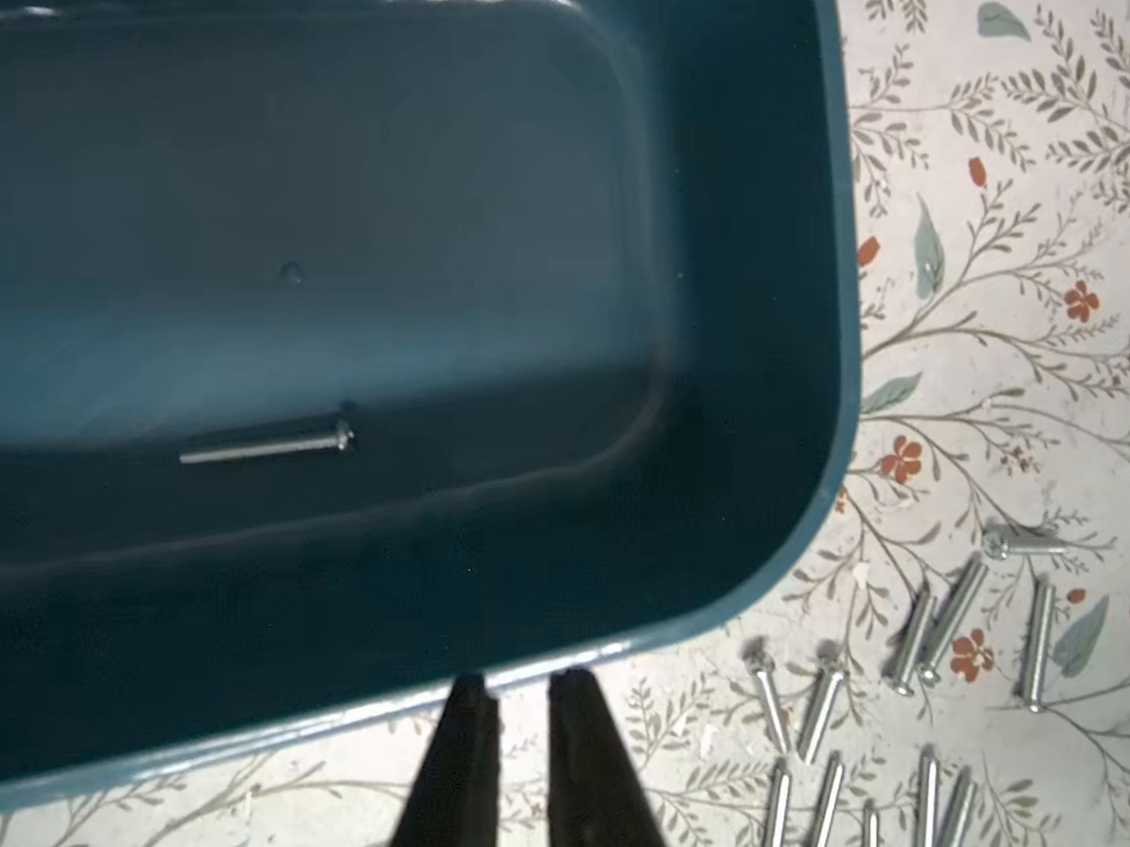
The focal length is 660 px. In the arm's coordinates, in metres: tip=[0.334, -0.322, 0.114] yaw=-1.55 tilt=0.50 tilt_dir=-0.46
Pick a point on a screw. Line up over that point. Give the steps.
Screw: at (1046, 591)
Going straight down, the gripper lands at: (435, 519)
Offset right in the image ≈ 0.212 m
Offset up in the image ≈ -0.039 m
Image right, in the arm's axes = (cos(yaw), sin(yaw)) = (cos(-1.55), sin(-1.55)) = (0.021, -1.000)
Image up, in the arm's axes = (-sin(yaw), cos(yaw)) = (1.000, 0.021)
Move = offset right × image right + offset up × image up = 0.212 × (0.021, -1.000) + (-0.039) × (1.000, 0.021) = (-0.035, -0.213) m
Goal = tip + move = (0.334, -0.322) + (-0.035, -0.213) = (0.299, -0.535) m
Distance to move = √((-0.035)² + (-0.213)²) = 0.216 m
Already lined up (within 0.02 m)? 0.216 ≥ 0.02, so no
